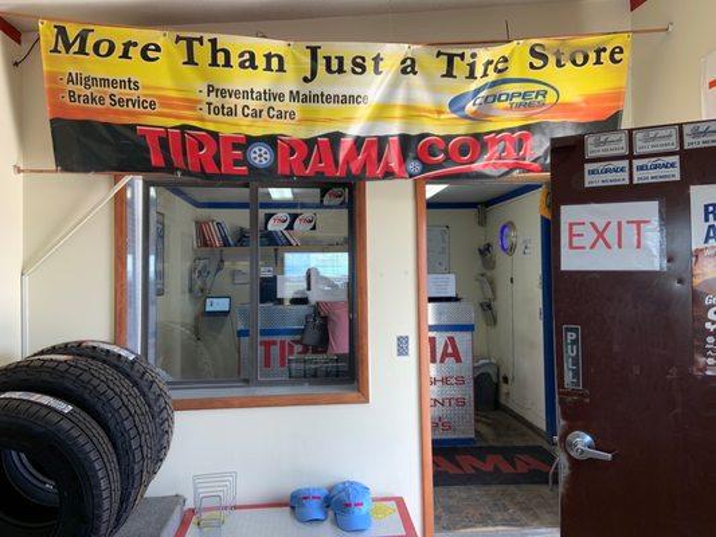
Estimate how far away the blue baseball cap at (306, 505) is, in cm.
251.8
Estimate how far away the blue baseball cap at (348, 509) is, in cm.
242.8
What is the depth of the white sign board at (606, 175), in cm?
168.5
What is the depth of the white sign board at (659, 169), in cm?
162.7
